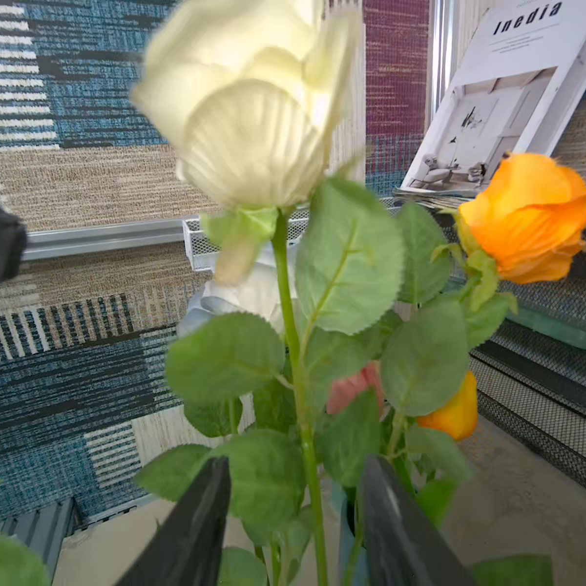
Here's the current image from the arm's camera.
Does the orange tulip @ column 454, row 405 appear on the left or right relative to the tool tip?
right
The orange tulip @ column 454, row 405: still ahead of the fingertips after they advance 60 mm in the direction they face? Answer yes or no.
yes
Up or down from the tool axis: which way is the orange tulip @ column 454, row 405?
down
